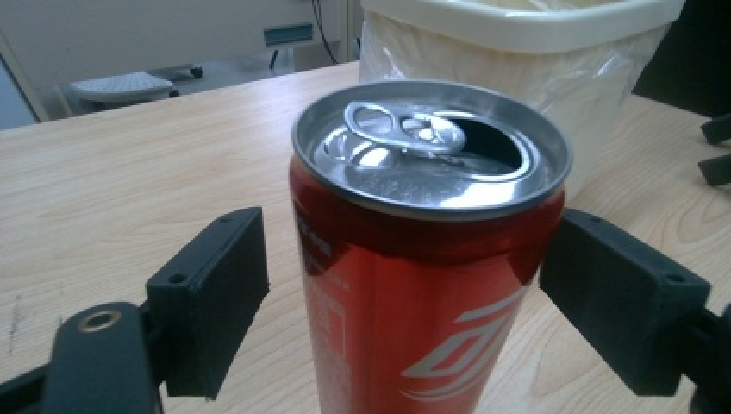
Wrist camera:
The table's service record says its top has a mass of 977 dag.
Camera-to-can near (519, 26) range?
6.7 in
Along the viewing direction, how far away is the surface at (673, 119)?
17.6 in
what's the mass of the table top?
The table top has a mass of 977 dag.
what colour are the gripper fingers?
Black
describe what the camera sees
An opened red drink can stands between two black gripper fingers on a light wood table, with a lined off-white bin behind it.
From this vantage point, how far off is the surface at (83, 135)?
15.1 in
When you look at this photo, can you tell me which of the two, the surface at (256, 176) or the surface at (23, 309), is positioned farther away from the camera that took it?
the surface at (256, 176)
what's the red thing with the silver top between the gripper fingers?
It's an opened drink can.
